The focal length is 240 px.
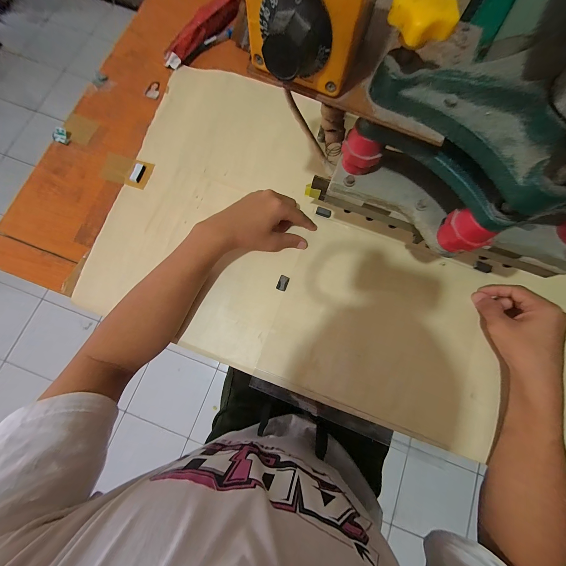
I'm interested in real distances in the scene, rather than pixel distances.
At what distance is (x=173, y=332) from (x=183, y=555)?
0.737ft

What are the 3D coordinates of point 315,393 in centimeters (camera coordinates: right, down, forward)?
(4.7, 15.9, 34.9)

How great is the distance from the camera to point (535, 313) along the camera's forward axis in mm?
303

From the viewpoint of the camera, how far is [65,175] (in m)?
0.413

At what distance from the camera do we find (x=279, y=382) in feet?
1.148

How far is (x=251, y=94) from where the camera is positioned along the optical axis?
1.470 feet

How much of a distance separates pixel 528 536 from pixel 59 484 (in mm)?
491

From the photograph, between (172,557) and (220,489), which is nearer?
(172,557)

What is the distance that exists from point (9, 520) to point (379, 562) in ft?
0.936

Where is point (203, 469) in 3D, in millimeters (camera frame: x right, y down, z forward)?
(-76, 180, 233)

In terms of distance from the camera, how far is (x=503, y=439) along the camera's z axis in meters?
0.315

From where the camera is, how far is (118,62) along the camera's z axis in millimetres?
459

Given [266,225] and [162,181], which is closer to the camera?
[266,225]

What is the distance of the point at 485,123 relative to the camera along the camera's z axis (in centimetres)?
16.8

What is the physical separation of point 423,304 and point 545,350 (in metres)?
0.137

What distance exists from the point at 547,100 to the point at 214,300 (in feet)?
1.214

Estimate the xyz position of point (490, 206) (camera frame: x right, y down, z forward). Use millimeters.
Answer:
(161, -60, 188)

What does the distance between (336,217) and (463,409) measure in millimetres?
338

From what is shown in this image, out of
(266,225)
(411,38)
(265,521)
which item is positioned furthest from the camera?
(266,225)

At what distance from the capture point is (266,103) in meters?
0.443

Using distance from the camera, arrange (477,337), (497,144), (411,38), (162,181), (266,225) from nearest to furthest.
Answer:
(411,38)
(497,144)
(266,225)
(477,337)
(162,181)

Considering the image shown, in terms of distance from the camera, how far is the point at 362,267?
1.205 feet

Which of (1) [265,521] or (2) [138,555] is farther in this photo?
(1) [265,521]
